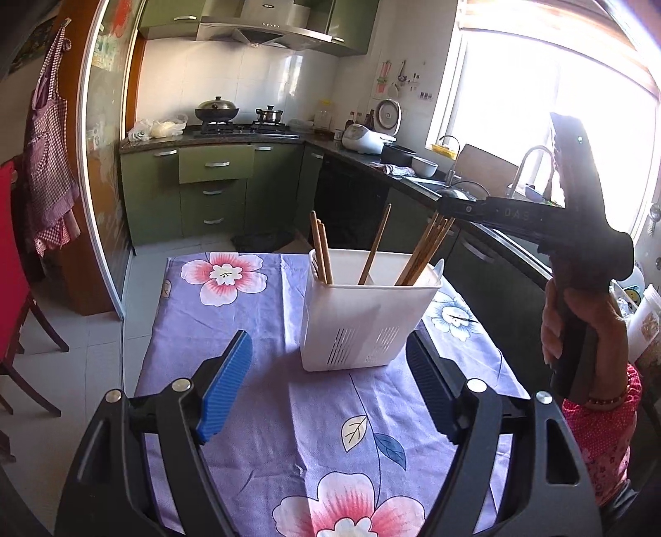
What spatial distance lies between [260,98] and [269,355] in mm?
2168

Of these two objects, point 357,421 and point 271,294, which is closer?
point 357,421

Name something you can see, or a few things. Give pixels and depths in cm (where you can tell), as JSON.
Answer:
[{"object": "white slotted utensil basket", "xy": [368, 318], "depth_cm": 26.6}, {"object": "purple flowered tablecloth", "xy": [231, 331]}]

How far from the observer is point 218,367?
89mm

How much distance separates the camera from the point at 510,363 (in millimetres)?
680

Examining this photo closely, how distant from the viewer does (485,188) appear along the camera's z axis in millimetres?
1111

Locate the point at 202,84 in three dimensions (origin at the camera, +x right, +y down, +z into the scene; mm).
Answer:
(-992, -1459, 1413)

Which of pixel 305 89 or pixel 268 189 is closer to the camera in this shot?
pixel 268 189

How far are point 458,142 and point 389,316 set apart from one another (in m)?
1.479

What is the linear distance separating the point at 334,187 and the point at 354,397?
1.319 m

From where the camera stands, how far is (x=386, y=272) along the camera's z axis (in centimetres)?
30.5

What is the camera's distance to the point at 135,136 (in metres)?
1.136

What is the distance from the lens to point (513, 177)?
39.47 inches

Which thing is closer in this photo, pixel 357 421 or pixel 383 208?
pixel 357 421

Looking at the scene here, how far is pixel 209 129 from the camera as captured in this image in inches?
57.23

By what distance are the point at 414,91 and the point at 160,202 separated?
188.3 cm

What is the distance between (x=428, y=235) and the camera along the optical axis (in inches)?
11.35

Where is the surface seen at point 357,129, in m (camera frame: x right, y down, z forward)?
(0.181, -0.884, 1.406)
